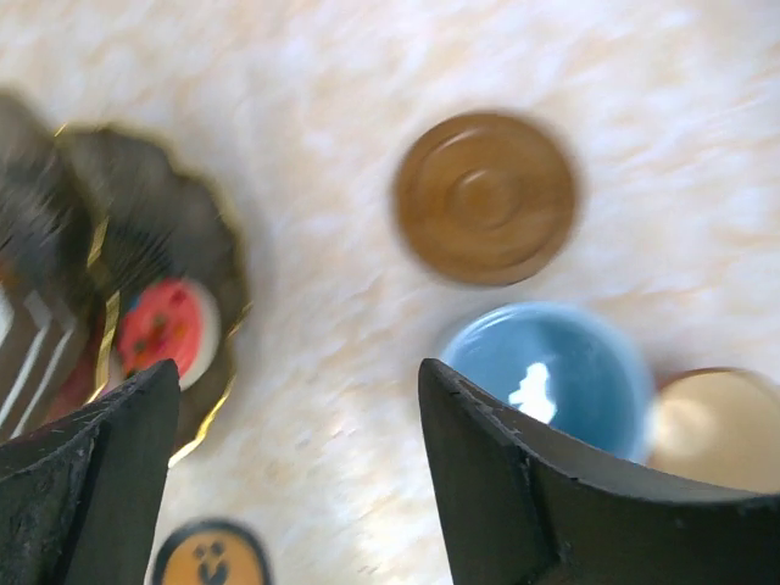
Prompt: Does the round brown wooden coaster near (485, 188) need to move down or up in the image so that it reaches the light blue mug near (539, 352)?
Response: Down

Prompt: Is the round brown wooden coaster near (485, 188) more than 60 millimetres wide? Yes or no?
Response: Yes

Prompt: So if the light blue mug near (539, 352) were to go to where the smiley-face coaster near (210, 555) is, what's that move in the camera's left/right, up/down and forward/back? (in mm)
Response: Left: 182 millimetres, down: 137 millimetres and forward: 68 millimetres

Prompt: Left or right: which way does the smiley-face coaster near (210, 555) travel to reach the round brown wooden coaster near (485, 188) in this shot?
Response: Right

